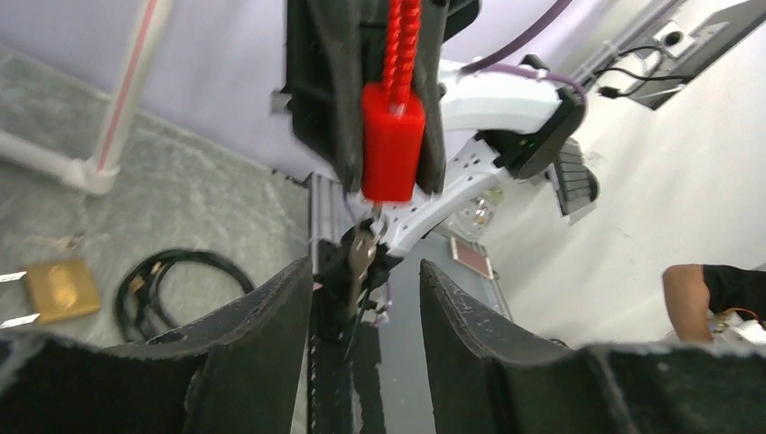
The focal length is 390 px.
sideways move needed to align with the silver key at (362, 252) in inches?
Answer:
0.9 left
What is the depth value of the white pipe at (134, 58) in inches? Leave out the unit.
Answer:
14.8
How far does the TCP still need to travel forward to reach the level of the silver key at (362, 252) in inches? Leave out the unit.
Answer:
9.1
Is the white pipe at (134, 58) to the gripper's left or to its right?
Answer:
left
